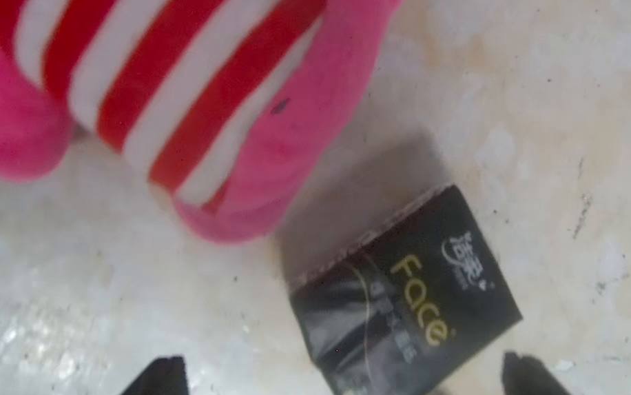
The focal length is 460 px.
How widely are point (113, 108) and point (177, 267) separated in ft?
0.268

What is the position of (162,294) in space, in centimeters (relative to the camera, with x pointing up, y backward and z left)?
(-2.6, -15.4, 4.6)

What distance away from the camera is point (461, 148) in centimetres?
16.4

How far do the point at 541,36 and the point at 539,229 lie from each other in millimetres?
69

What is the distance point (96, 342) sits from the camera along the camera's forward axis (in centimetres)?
15.3

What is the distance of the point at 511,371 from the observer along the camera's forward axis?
96mm

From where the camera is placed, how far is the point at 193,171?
0.275 ft

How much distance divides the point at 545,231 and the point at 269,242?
0.104 metres

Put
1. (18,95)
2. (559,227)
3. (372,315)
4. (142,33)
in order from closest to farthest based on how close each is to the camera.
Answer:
(142,33)
(18,95)
(372,315)
(559,227)

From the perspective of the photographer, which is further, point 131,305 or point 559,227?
point 559,227

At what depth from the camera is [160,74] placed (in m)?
0.076

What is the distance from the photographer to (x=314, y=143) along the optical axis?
0.286ft

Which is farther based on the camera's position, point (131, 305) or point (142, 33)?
point (131, 305)

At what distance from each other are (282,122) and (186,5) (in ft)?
0.078

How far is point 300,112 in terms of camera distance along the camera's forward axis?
0.266 feet

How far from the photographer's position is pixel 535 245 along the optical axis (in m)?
0.174

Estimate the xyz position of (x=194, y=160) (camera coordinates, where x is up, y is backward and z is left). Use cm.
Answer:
(0.7, -8.3, 2.1)

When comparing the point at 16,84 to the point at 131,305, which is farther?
the point at 131,305

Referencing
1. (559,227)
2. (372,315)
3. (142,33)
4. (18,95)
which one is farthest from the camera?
(559,227)

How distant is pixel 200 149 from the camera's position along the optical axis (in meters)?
0.081

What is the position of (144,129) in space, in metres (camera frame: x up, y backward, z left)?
(0.011, -0.081, 0.029)

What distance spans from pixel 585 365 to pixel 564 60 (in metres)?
0.112

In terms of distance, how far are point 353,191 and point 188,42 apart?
94 mm
